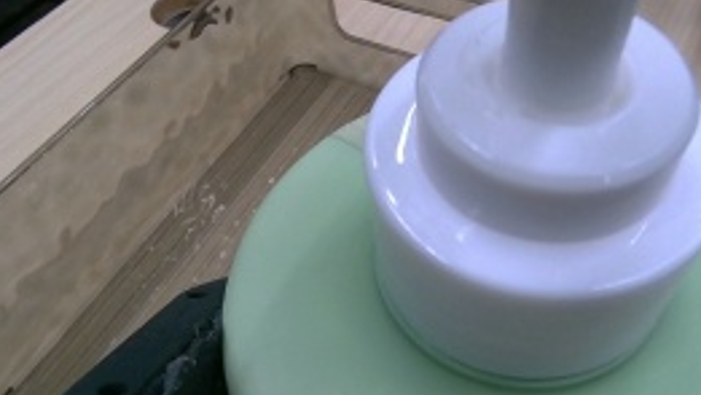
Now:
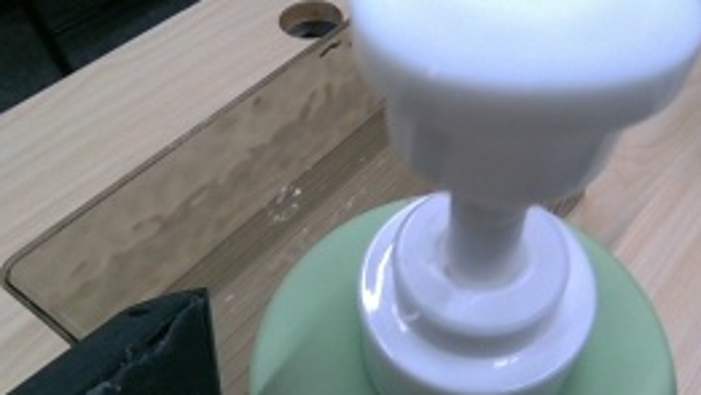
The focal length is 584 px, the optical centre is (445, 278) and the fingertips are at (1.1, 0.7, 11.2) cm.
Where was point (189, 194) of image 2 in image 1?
[73, 212]
